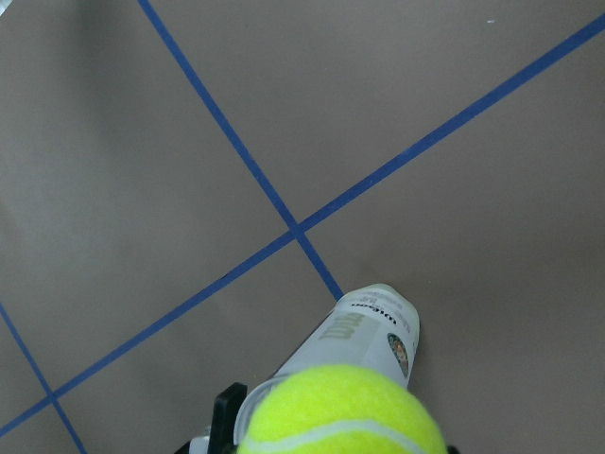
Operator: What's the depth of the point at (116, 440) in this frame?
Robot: 522 millimeters
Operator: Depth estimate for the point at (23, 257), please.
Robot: 534 millimeters
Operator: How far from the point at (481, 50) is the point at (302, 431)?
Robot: 334 millimeters
